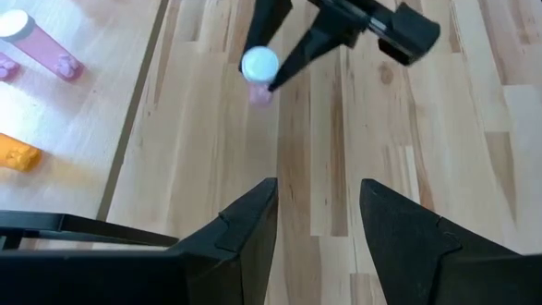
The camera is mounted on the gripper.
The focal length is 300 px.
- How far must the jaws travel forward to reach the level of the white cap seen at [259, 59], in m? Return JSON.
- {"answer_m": 0.125}
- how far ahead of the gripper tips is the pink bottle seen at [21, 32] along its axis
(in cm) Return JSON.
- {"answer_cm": 14.8}
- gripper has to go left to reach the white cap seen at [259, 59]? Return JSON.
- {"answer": true}
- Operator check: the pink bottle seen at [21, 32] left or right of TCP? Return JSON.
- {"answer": "left"}
